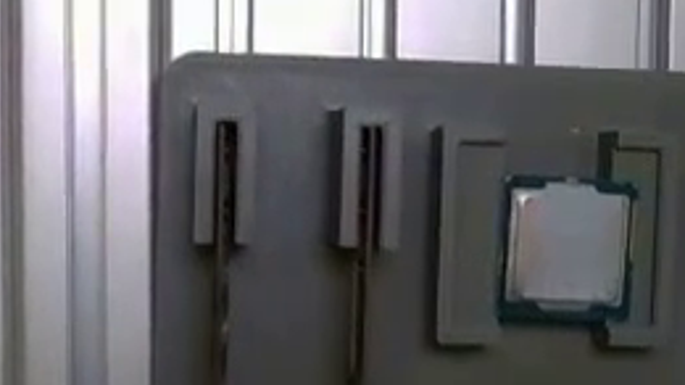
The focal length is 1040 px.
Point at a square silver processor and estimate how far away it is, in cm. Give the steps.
Position in the image: (567, 225)
Endpoints: (563, 312), (571, 183)
Size in pixels = √((571 − 563)² + (312 − 183)²) = 129 px
True size ≈ 3.4 cm
Depth = focal length × true size / size in pixels = 1040 × 3.4 / 129 = 27.4 cm
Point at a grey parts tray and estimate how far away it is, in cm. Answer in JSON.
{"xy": [328, 191], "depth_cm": 27.7}
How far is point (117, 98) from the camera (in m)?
0.279
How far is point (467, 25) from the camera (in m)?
0.286
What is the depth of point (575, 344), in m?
0.285
